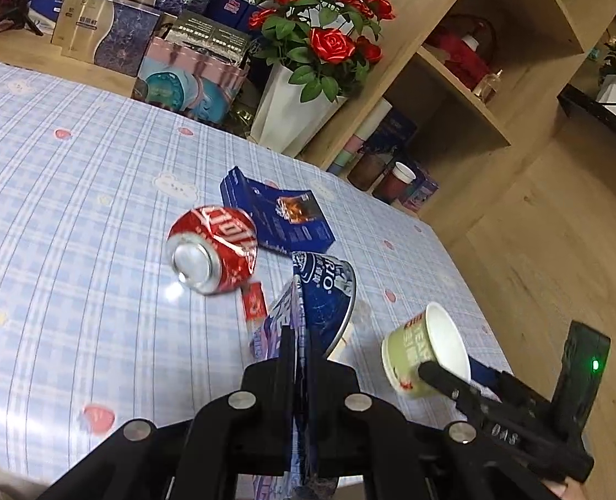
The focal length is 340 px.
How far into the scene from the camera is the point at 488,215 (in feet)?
3.048

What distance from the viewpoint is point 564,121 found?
0.728 meters

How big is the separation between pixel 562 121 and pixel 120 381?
44.56 inches

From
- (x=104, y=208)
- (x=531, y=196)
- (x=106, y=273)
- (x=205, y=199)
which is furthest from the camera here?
(x=531, y=196)

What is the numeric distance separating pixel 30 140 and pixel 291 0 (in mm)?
487

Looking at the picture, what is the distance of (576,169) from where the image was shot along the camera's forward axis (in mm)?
696

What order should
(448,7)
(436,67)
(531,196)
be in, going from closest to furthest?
(448,7)
(436,67)
(531,196)

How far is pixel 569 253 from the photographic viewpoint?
2.240 ft

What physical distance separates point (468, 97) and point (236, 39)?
1.788 ft

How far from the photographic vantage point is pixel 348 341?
1.376ft

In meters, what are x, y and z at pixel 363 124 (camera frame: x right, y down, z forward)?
(0.127, -0.285, 0.726)

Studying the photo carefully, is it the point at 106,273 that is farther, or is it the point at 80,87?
the point at 80,87

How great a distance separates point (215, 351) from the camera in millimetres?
303

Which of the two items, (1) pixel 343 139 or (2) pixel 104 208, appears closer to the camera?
(2) pixel 104 208

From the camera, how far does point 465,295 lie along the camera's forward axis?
765 millimetres

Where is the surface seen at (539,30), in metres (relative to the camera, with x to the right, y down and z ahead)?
(0.706, -0.657, 0.680)

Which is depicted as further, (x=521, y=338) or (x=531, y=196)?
(x=531, y=196)

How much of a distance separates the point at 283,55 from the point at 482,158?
62.4cm

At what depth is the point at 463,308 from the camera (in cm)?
70.1

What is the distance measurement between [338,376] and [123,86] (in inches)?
29.63

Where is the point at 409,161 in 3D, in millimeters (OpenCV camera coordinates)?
(323, -279, 1018)

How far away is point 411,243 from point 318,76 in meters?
0.427

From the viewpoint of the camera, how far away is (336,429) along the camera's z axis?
70 mm
